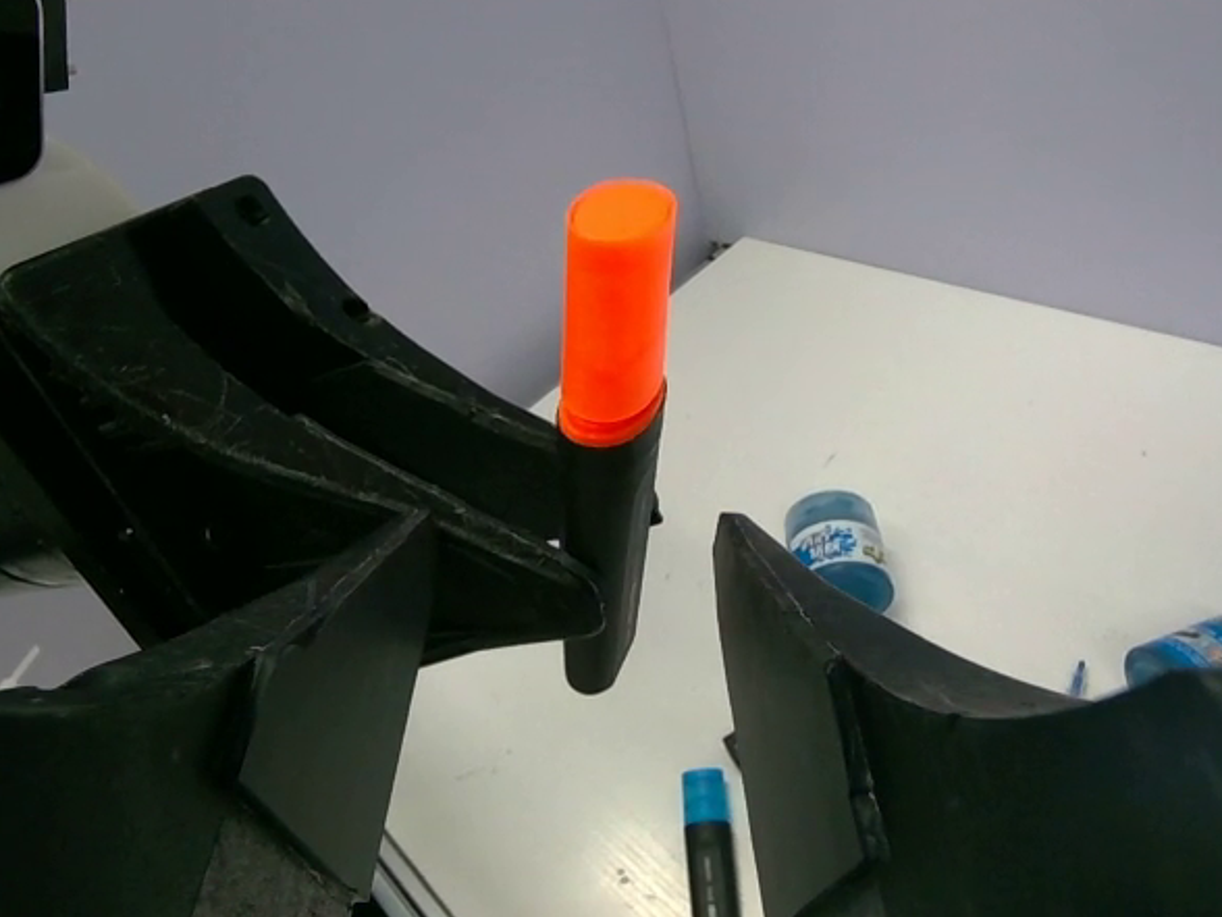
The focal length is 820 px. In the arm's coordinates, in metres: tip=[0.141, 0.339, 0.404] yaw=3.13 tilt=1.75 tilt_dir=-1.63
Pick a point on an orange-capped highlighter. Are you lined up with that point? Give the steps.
Orange-capped highlighter: at (622, 221)
Where the gripper would land if lowered vertically: (570, 533)
Error right in the image ≈ 0.026 m
Error up in the image ≈ 0.005 m
Image right, in the arm's axes = (cos(yaw), sin(yaw)) = (cos(3.13), sin(3.13)) = (-1.000, 0.012)
Image up, in the arm's axes = (-sin(yaw), cos(yaw)) = (-0.012, -1.000)
Move = error right × image right + error up × image up = 0.026 × (-1.000, 0.012) + 0.005 × (-0.012, -1.000) = (-0.026, -0.005) m
Goal = tip + move = (0.141, 0.339) + (-0.026, -0.005) = (0.115, 0.334) m
Distance to move = √((-0.026)² + (-0.005)²) = 0.026 m
Lined up (within 0.02 m)? 0.026 ≥ 0.02, so no
